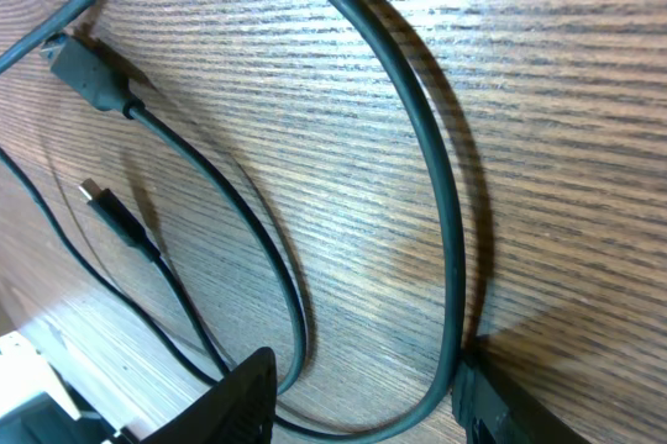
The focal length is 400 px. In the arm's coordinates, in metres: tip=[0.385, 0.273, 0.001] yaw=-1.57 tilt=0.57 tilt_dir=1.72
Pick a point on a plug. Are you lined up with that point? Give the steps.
Plug: pixel (95, 79)
Spot straight below the gripper: (402, 329)
Gap right in the picture ≈ -0.107 m
Gap up in the picture ≈ 0.055 m
Picture right, in the arm's axes = (cos(yaw), sin(yaw)) = (cos(-1.57), sin(-1.57)) = (0.001, -1.000)
Picture up, in the arm's axes = (-sin(yaw), cos(yaw)) = (1.000, 0.001)
Move = gap right * picture right + gap up * picture up = -0.107 * (0.001, -1.000) + 0.055 * (1.000, 0.001) = (0.055, 0.107) m
Target = tip + move = (0.385, 0.273) + (0.055, 0.107) = (0.440, 0.380) m
Distance to move = sqrt(0.055^2 + 0.107^2) = 0.120 m
Lined up (within 0.02 m)? 0.120 >= 0.02, so no
